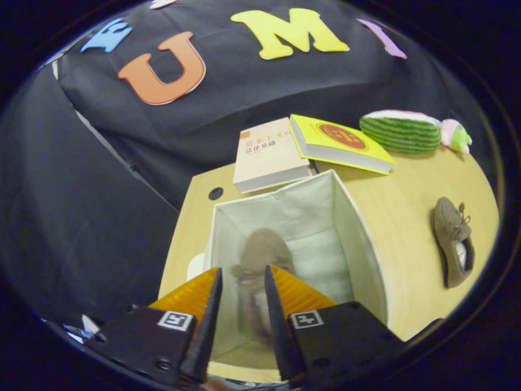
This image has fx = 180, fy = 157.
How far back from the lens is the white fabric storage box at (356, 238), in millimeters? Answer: It's about 193 millimeters away.
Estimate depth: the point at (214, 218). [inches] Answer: The camera is 9.6 inches from the point at (214, 218).
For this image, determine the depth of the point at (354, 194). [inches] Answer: Approximately 15.2 inches.
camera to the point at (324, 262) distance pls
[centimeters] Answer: 28.0 centimeters.
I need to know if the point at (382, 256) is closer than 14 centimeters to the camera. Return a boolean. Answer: false
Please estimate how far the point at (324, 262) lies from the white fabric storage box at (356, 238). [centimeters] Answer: About 11.5 centimeters apart.
